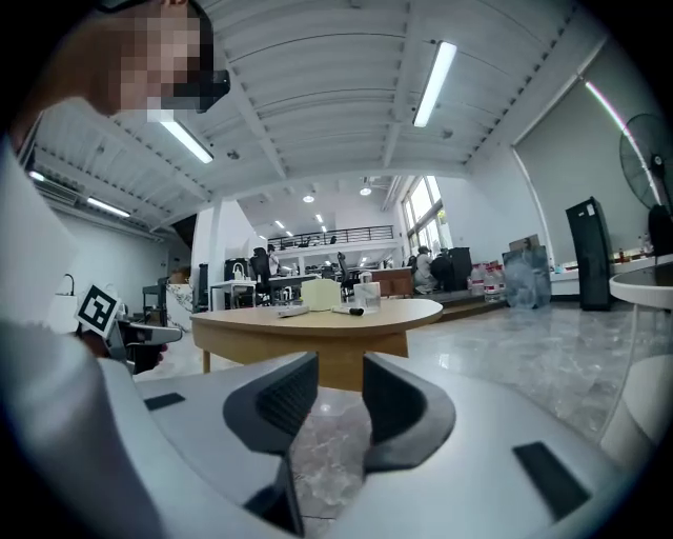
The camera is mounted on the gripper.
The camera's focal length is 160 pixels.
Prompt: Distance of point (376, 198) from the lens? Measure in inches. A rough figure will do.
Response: 230 in

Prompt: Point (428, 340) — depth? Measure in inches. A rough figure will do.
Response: 51 in

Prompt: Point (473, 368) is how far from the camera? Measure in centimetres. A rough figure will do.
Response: 65 cm

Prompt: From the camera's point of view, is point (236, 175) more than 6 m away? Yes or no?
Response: No

